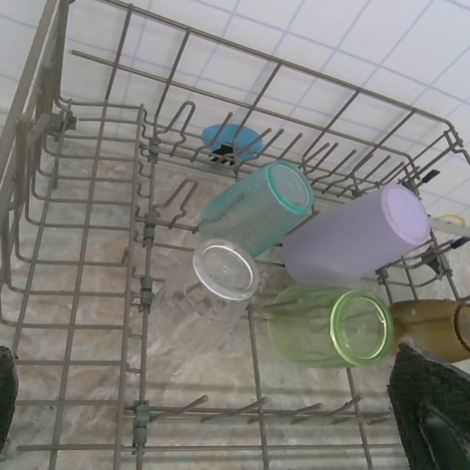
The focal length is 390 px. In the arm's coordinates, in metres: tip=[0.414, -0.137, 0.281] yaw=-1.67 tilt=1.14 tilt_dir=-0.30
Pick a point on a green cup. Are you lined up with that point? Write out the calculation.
Green cup: at (318, 325)
Going straight down, the gripper lands at: (71, 463)
Gap right in the picture ≈ 0.169 m
Gap up in the picture ≈ 0.095 m
Picture right, in the arm's axes = (cos(yaw), sin(yaw)) = (cos(-1.67), sin(-1.67)) = (-0.099, -0.995)
Picture up, in the arm's axes = (-sin(yaw), cos(yaw)) = (0.995, -0.099)
Move = gap right * picture right + gap up * picture up = 0.169 * (-0.099, -0.995) + 0.095 * (0.995, -0.099) = (0.078, -0.178) m
Target = tip + move = (0.414, -0.137) + (0.078, -0.178) = (0.492, -0.315) m
Length of the move = sqrt(0.078^2 + (-0.178)^2) = 0.194 m
Lined up (within 0.02 m)? 0.194 >= 0.02, so no
